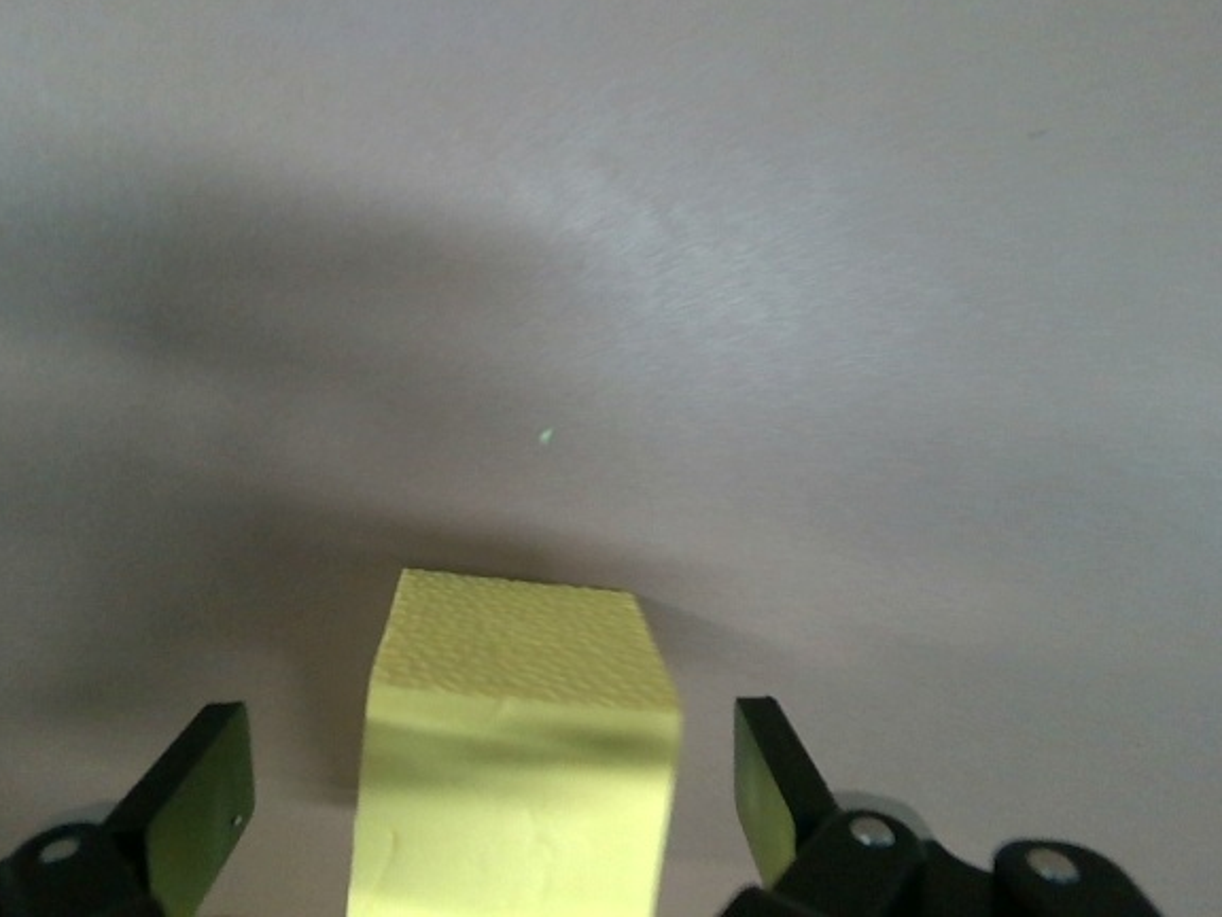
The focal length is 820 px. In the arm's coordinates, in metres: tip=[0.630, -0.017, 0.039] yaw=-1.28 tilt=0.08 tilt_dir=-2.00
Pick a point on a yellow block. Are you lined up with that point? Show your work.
Yellow block: at (518, 748)
Where the gripper would land: (494, 709)
Gap right in the picture ≈ 0.005 m
Gap up in the picture ≈ 0.003 m
Picture right, in the arm's axes = (cos(yaw), sin(yaw)) = (cos(-1.28), sin(-1.28)) = (0.287, -0.958)
Picture up, in the arm's axes = (-sin(yaw), cos(yaw)) = (0.958, 0.287)
Move = gap right · picture right + gap up · picture up = 0.005 · (0.287, -0.958) + 0.003 · (0.958, 0.287) = (0.004, -0.004) m
Goal = tip + move = (0.630, -0.017) + (0.004, -0.004) = (0.634, -0.021) m
Length of the move = √(0.004² + (-0.004)²) = 0.006 m
Lined up (within 0.02 m)? 0.006 < 0.02, so yes
